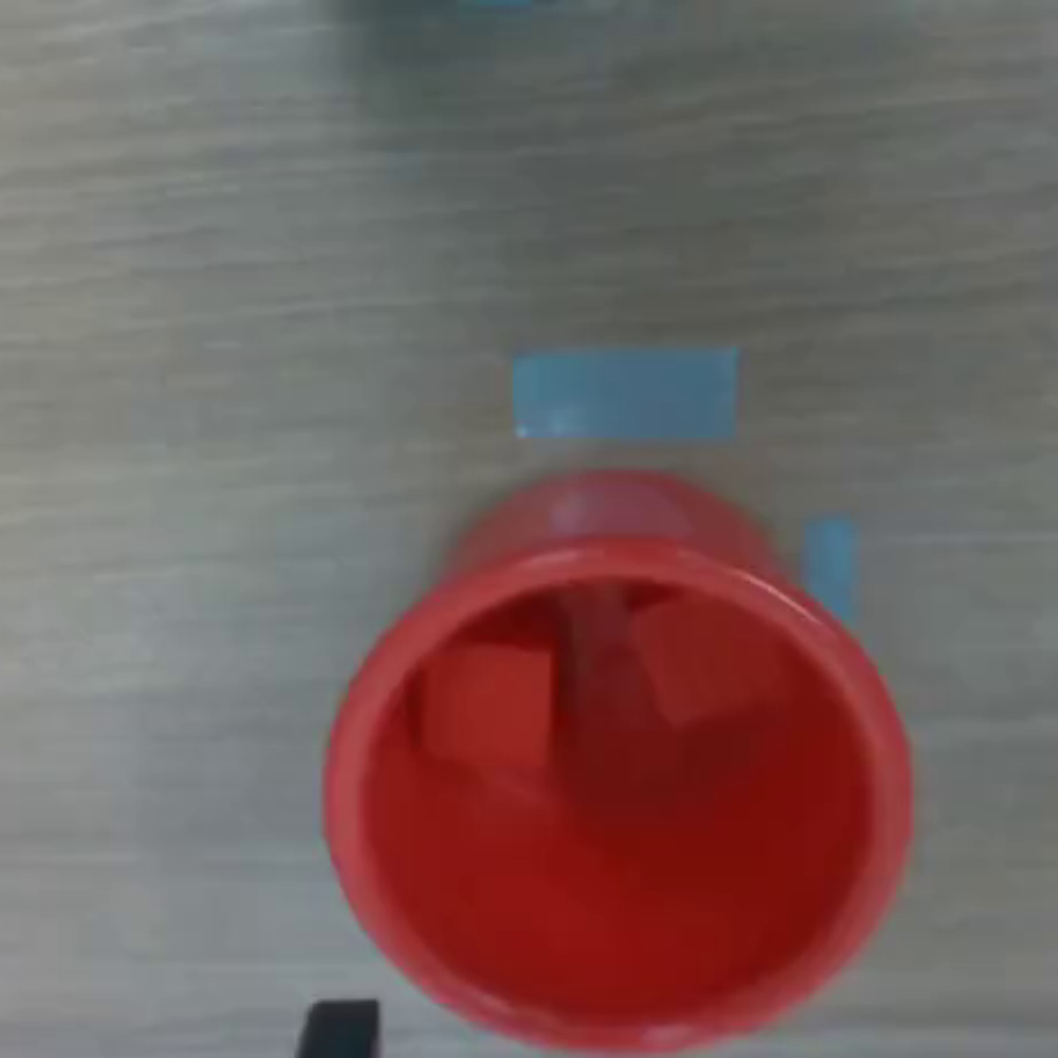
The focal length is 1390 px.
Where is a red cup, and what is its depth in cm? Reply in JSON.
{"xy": [619, 774], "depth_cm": 29.8}
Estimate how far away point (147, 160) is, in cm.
26.6
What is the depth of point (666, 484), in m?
0.274
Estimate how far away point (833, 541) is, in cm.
28.4
